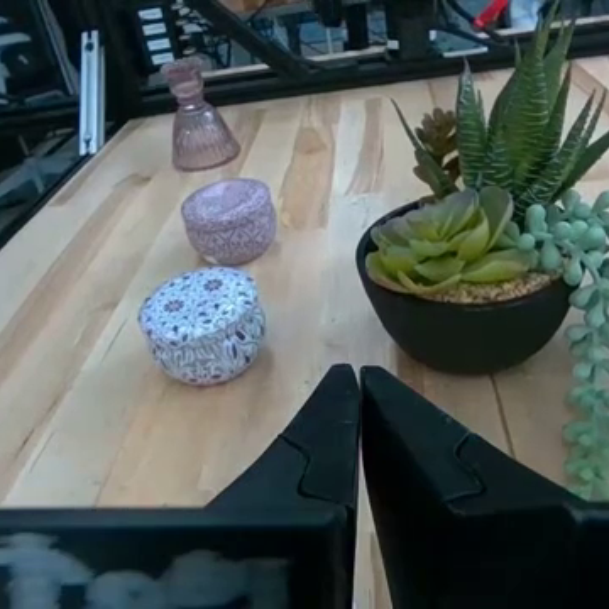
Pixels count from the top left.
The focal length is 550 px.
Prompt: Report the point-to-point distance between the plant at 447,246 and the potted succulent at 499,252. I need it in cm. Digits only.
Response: 2.1

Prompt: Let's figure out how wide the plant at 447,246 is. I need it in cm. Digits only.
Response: 5.8

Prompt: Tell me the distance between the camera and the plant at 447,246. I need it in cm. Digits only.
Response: 22.2

